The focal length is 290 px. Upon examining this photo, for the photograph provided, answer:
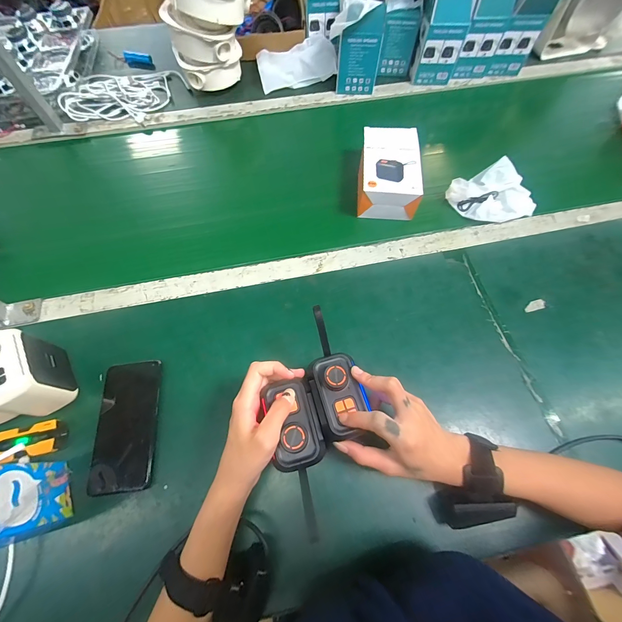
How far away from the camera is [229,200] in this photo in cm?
82.5

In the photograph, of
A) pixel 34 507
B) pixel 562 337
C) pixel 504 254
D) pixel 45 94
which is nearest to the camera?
pixel 34 507

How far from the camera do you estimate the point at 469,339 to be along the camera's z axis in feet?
1.404

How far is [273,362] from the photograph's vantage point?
300 mm

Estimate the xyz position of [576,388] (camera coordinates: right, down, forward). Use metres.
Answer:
(0.360, 0.106, 0.395)

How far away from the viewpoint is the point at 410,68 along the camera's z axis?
27.81 inches

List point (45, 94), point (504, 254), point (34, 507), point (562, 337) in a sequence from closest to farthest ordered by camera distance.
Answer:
point (34, 507) < point (562, 337) < point (504, 254) < point (45, 94)

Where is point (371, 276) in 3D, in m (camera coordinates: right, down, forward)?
(0.099, -0.057, 0.474)

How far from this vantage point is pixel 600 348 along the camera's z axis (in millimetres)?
430

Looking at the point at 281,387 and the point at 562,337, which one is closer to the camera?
the point at 281,387

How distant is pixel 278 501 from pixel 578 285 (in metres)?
0.563

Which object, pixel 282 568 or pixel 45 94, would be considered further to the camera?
pixel 45 94

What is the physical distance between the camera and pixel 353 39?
59.3 cm

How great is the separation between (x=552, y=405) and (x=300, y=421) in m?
0.342

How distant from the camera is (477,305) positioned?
0.455m

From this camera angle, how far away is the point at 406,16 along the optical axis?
632mm

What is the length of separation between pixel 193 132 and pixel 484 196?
0.702 meters

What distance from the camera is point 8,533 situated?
0.265 m

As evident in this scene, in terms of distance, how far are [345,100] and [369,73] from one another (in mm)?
71

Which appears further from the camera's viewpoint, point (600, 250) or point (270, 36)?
point (270, 36)

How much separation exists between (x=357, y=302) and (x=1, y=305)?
0.540 metres

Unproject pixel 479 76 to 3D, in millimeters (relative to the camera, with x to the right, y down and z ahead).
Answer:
(419, -585, 724)

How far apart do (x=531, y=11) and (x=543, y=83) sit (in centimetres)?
15.6
